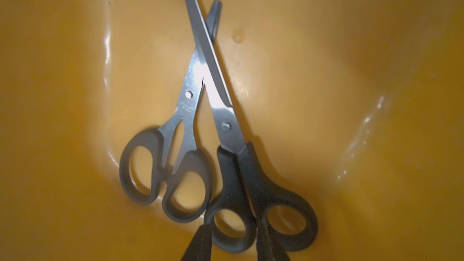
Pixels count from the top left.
* **L/R of the black-handled scissors at (x=154, y=139) w.r.t. gripper:** left
* **remaining stroke from the fingertips to the black-handled scissors at (x=154, y=139):** 38 mm
* **gripper line to the black-handled scissors at (x=154, y=139), vertical (wrist cam):** 26 mm up
